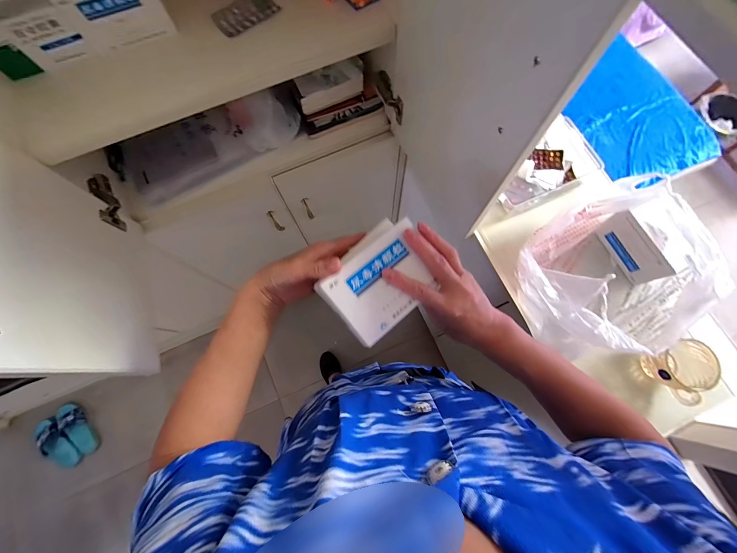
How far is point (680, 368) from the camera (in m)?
0.482
